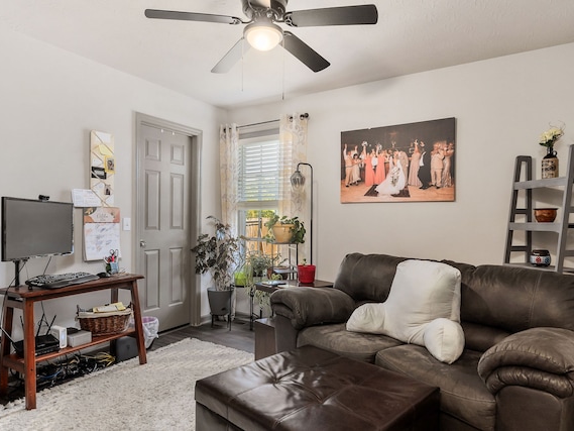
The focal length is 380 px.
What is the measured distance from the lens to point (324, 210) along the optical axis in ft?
12.9

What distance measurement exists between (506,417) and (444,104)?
2.49 metres

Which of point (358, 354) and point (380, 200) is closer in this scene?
point (358, 354)

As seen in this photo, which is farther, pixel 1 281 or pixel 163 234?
pixel 163 234

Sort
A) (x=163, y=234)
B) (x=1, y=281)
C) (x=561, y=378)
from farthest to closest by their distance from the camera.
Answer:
(x=163, y=234), (x=1, y=281), (x=561, y=378)

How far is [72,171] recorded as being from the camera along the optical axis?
3087 millimetres

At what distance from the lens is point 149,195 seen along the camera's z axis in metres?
3.84

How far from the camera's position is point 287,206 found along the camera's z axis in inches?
160

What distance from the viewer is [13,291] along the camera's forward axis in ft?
7.99

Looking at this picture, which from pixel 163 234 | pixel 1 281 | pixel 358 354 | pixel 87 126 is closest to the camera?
pixel 358 354

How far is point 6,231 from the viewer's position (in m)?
2.39

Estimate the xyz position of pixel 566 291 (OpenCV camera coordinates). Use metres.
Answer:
(1.50, 0.41, 2.05)

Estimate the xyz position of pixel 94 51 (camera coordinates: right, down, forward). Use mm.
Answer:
(-1547, -1312, 3027)

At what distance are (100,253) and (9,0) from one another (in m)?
1.92

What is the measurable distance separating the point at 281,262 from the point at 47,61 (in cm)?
276

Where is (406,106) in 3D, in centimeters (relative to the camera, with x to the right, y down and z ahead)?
(108, -99, 345)

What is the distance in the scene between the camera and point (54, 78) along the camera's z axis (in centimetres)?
297

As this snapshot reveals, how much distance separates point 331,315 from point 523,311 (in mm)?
1152

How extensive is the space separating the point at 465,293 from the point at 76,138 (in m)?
3.17

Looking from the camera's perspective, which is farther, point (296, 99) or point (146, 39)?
point (296, 99)

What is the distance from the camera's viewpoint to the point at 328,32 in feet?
8.72

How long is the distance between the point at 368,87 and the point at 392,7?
133 cm

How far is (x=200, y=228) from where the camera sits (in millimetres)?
4300
